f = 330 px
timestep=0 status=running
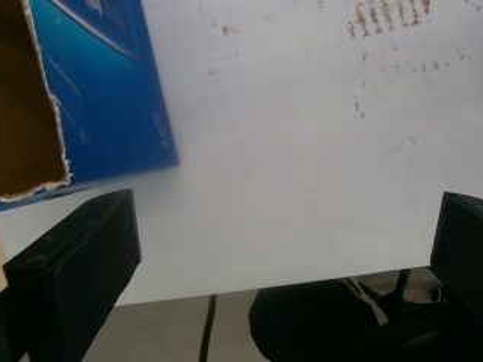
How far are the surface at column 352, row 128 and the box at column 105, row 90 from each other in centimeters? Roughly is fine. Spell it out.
twenty-one centimetres
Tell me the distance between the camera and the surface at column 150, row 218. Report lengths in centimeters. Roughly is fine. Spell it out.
thirty-five centimetres
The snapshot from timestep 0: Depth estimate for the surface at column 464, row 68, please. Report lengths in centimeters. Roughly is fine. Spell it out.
twenty-nine centimetres
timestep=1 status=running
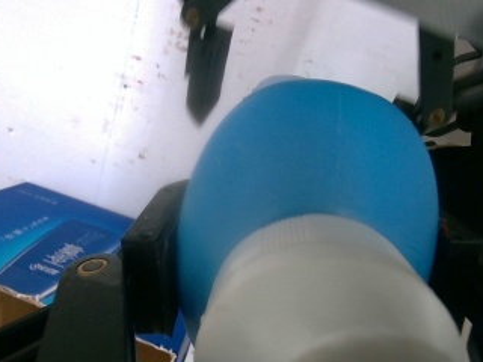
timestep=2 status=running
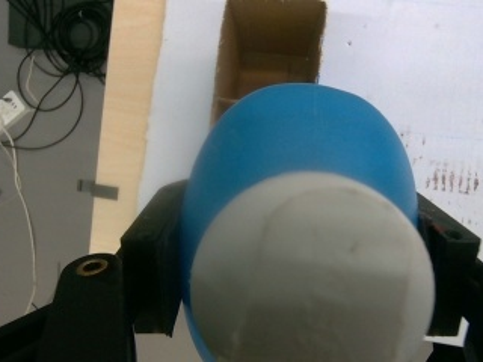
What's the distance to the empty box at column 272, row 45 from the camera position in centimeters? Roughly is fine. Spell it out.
forty-four centimetres
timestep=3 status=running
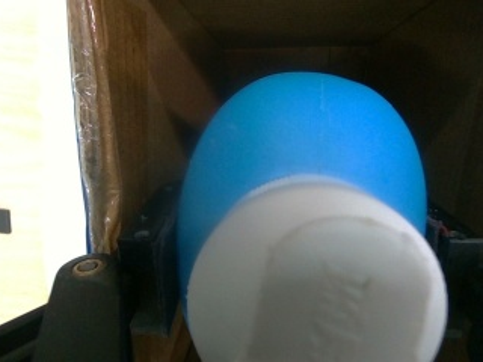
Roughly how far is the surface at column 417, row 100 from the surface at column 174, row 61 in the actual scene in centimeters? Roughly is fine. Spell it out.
nine centimetres
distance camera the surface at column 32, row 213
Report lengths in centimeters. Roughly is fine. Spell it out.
twenty-eight centimetres
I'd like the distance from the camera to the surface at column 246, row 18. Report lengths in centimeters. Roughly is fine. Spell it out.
fourteen centimetres
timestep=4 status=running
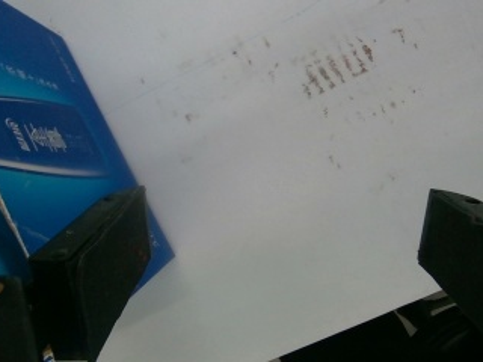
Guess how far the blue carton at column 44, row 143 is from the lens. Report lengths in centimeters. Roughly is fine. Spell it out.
twenty-two centimetres
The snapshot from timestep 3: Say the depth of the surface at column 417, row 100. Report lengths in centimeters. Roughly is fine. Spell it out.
twelve centimetres
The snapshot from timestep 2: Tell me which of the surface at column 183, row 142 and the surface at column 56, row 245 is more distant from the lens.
the surface at column 56, row 245
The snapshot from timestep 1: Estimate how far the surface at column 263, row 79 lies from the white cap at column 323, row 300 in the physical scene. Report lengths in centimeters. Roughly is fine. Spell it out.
thirty-one centimetres
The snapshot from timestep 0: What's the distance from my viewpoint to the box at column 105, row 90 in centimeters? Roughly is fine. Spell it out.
twenty-three centimetres
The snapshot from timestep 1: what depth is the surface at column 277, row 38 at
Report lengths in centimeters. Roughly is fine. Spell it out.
thirty-two centimetres
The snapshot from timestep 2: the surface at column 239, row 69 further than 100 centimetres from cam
nope
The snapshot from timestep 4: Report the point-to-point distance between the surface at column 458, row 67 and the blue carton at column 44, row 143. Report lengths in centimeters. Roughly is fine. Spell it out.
thirty-five centimetres
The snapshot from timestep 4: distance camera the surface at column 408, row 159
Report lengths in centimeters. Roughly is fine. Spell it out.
thirty-one centimetres
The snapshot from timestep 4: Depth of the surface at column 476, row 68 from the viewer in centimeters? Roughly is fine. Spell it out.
twenty-nine centimetres
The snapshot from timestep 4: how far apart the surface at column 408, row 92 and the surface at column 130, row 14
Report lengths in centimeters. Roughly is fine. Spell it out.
twenty-eight centimetres
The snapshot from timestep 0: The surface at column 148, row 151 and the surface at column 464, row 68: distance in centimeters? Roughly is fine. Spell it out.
twenty-nine centimetres
